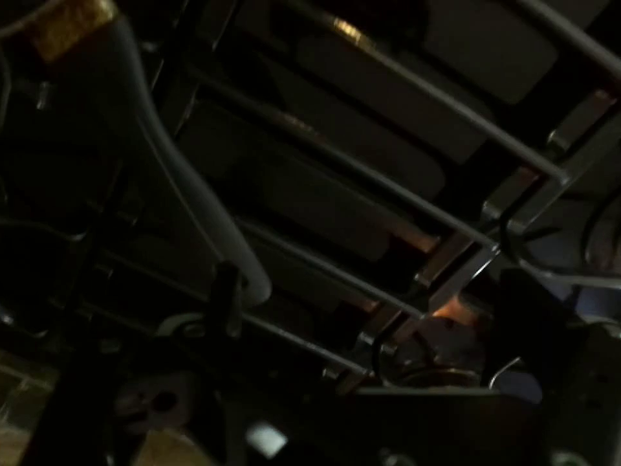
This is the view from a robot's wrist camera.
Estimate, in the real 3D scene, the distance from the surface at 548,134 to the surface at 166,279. 9.7 in
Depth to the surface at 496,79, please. 11.3 in
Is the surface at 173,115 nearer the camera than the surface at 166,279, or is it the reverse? The surface at 173,115
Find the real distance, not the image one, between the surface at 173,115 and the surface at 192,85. 0.8 in
